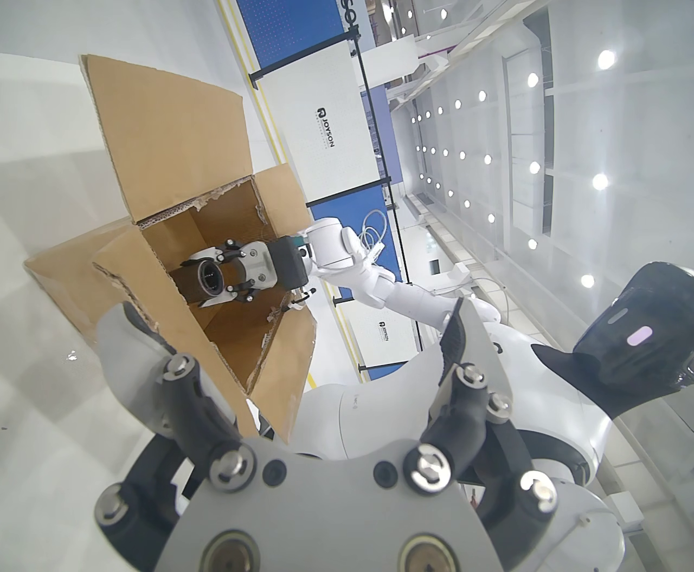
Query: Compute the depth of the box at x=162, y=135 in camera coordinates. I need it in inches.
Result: 9.1 in.
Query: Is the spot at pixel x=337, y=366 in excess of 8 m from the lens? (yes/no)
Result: No.
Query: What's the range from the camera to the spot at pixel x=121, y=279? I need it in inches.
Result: 7.8 in.
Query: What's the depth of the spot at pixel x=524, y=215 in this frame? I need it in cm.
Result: 505.7 cm.
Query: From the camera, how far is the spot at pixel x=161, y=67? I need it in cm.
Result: 134.2 cm.
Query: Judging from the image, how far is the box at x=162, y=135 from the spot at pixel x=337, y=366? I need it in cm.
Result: 330.0 cm.
